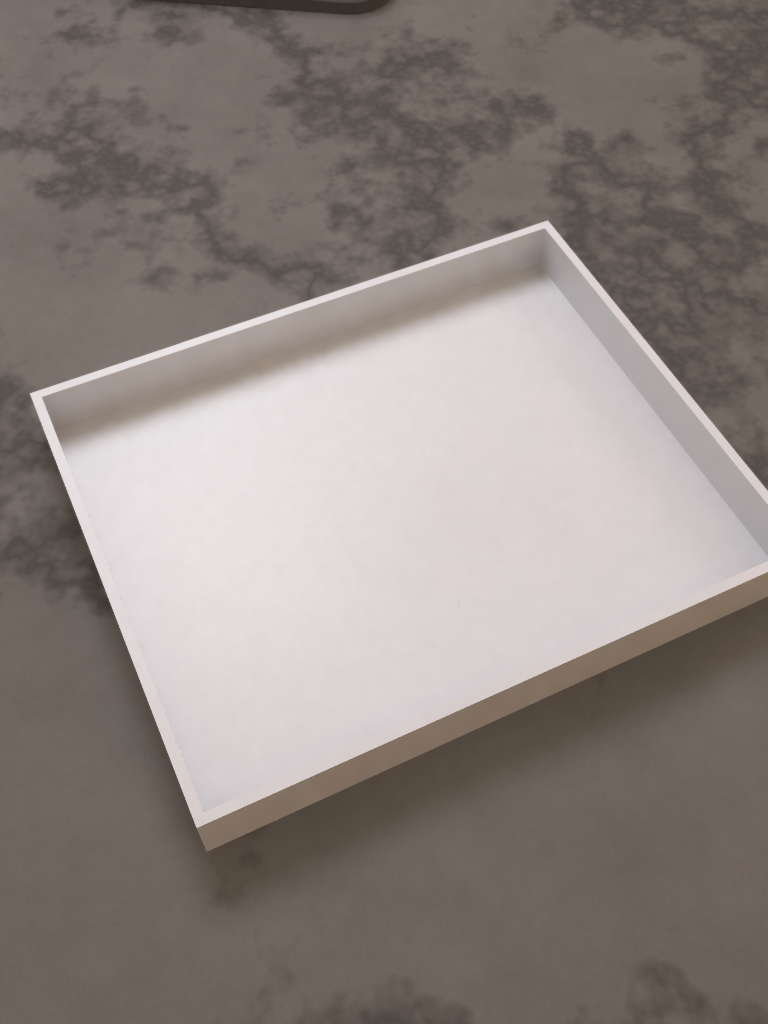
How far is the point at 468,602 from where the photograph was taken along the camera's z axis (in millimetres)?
385

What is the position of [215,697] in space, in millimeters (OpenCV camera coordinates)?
(-56, 62, 365)

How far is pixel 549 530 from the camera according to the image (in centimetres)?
40.2

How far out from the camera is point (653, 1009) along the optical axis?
315 millimetres

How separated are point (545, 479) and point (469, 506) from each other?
0.104 ft

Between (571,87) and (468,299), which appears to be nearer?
(468,299)

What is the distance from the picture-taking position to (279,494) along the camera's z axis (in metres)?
0.41

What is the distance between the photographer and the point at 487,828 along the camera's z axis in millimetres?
344

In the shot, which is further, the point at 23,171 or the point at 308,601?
the point at 23,171

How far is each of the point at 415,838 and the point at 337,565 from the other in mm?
101

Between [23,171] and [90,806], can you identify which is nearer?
[90,806]

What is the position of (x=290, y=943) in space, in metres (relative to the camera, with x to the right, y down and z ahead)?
(-0.028, 0.127, 0.325)

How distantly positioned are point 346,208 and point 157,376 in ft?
0.44

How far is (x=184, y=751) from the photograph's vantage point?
354 millimetres

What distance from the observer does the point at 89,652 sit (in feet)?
1.24

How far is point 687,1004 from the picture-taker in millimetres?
316

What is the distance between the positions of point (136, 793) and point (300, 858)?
0.06m

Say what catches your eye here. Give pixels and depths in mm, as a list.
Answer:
- tray [396,518]: 405 mm
